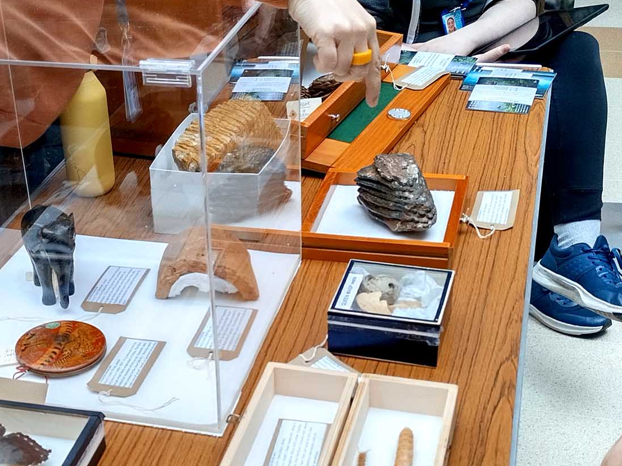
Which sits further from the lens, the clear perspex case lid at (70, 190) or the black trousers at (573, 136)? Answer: the black trousers
